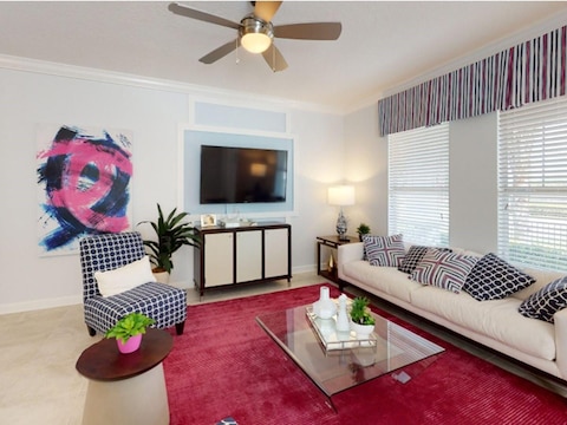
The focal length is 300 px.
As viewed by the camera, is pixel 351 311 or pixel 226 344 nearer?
pixel 351 311

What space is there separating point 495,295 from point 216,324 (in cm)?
248

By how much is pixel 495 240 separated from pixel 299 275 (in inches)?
101

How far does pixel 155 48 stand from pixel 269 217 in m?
2.63

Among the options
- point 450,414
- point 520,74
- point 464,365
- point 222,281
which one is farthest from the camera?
point 222,281

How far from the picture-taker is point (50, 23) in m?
2.42

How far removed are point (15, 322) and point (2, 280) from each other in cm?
56

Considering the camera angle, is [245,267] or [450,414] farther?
[245,267]

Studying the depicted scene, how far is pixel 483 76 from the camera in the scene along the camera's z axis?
312cm

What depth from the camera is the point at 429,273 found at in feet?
9.70

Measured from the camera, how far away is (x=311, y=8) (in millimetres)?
2369

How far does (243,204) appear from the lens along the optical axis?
14.4ft

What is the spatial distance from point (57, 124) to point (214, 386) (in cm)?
326

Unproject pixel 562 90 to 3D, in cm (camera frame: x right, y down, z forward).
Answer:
(224, -99, 260)

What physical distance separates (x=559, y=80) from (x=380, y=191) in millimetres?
2213

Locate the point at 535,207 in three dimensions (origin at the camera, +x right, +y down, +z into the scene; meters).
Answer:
(2.26, -0.05, 2.89)

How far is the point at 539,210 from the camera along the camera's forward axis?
2.87m

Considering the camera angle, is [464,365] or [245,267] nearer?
[464,365]

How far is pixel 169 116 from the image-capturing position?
152 inches

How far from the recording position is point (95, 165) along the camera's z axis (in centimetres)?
342

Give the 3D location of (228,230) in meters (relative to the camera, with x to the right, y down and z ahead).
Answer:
(-0.71, 0.23, 3.80)

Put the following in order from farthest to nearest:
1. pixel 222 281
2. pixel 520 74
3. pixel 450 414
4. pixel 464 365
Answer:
pixel 222 281 > pixel 520 74 > pixel 464 365 > pixel 450 414

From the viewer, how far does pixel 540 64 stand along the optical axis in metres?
2.71
